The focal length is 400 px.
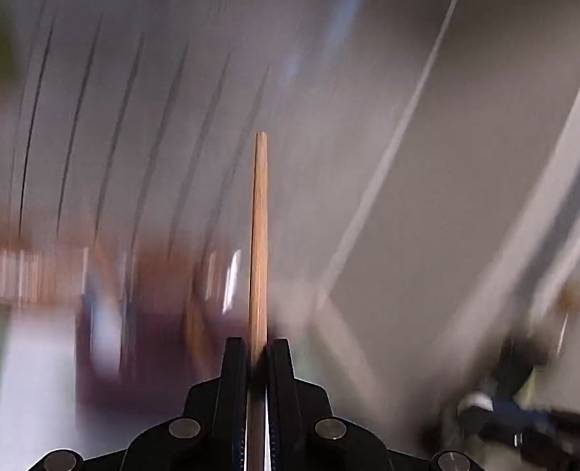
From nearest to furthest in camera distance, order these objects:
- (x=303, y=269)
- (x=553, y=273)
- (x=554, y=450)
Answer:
1. (x=554, y=450)
2. (x=553, y=273)
3. (x=303, y=269)

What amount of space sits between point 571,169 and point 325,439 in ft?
1.23

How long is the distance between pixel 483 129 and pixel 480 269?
13.8cm

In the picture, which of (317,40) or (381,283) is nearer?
(317,40)

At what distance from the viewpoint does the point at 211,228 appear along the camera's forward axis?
1.409 ft

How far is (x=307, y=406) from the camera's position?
90 mm

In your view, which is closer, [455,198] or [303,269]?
[455,198]

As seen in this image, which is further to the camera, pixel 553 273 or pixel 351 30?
pixel 553 273

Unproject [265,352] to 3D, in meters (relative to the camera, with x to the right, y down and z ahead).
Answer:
(-0.007, 0.037, 0.122)

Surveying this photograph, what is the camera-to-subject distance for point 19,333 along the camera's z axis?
0.35m

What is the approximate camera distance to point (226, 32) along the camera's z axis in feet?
1.07

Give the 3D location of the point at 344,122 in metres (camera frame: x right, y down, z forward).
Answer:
(0.061, -0.124, 0.425)

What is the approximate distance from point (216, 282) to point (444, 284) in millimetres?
259

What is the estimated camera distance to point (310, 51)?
36.6cm

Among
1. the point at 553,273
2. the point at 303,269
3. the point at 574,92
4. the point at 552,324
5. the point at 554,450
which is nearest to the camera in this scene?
the point at 554,450

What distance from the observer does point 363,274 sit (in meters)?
0.49

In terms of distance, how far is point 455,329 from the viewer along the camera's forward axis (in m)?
0.37

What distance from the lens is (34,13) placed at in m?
0.24

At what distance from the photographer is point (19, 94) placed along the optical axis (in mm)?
273

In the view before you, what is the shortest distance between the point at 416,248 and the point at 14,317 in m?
0.45

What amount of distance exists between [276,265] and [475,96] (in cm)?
30.6

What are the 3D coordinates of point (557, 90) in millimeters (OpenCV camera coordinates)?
(244, -130, 285)

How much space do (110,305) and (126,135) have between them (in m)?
0.15
